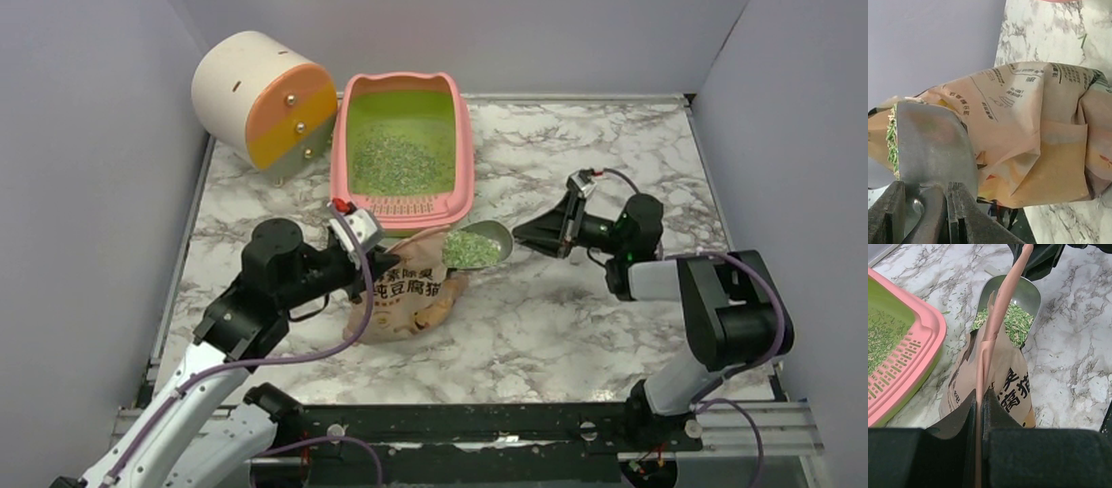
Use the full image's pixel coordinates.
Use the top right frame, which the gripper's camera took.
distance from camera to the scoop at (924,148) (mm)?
About 152 mm
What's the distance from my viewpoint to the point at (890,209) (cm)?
About 10.2 cm
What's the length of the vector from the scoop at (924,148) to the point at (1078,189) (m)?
About 0.183 m
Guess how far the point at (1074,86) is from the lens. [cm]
About 27.9 cm
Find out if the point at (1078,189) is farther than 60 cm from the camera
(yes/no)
No
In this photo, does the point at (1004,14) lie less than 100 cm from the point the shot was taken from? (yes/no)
Yes
